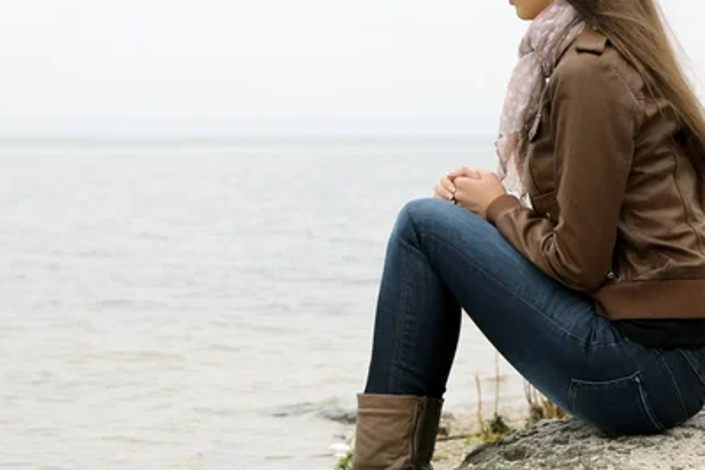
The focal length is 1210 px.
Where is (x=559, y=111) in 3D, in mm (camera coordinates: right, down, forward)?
(402, -240, 2359)

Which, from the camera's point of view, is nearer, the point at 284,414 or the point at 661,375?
the point at 661,375

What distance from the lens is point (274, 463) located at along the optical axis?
183 inches

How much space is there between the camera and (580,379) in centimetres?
246

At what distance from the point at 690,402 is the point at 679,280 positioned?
31 cm

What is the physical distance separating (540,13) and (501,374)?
4.20m

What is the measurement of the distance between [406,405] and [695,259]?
0.70 metres

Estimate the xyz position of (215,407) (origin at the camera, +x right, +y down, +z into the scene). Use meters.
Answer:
(-0.64, 0.81, 5.67)

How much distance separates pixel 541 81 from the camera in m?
2.52

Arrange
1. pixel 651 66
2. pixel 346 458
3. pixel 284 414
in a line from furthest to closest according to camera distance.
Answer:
pixel 284 414
pixel 346 458
pixel 651 66

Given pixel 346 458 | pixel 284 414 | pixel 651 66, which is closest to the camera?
pixel 651 66

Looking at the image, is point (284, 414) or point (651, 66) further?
point (284, 414)

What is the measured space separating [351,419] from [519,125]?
311cm

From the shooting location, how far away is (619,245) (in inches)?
95.6

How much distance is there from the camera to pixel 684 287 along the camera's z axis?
2.38m

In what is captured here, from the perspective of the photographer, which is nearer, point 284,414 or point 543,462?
point 543,462

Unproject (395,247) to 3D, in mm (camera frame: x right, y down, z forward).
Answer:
(93, 26, 2615)

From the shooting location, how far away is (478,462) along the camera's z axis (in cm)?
274

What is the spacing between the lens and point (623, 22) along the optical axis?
242 cm

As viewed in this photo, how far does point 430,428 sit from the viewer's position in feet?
8.98

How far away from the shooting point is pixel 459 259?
2524mm

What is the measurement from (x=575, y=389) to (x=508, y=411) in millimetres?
2927

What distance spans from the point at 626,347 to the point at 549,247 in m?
0.25
